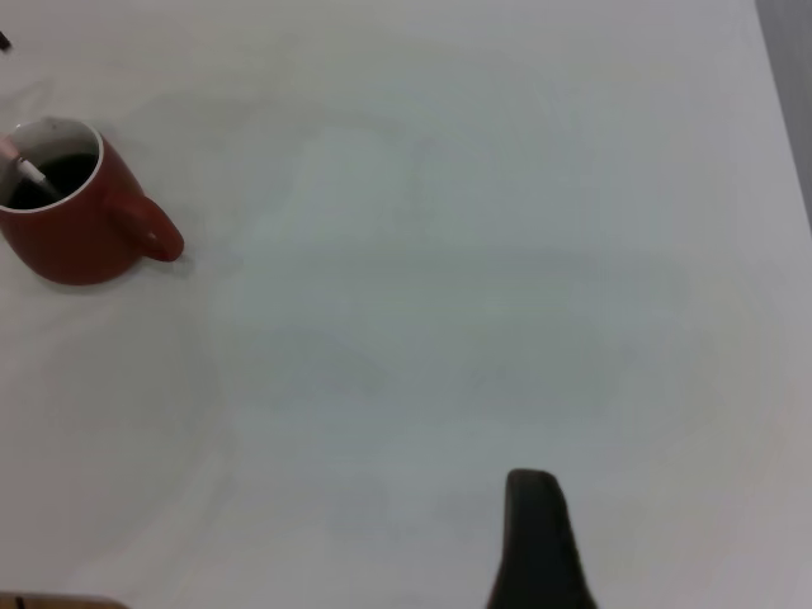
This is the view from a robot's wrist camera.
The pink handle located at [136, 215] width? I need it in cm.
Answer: 2.6cm.
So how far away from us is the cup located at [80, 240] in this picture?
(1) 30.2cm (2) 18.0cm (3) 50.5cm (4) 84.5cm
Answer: (3)
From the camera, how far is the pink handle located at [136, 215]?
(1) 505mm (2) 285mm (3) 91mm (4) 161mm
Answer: (1)
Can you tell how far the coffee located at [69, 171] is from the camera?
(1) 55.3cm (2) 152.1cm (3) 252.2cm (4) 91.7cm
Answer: (1)
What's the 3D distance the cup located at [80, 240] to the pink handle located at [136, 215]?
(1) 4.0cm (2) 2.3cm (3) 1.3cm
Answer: (1)
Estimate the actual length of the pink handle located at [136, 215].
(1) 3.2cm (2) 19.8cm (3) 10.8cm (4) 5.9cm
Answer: (4)
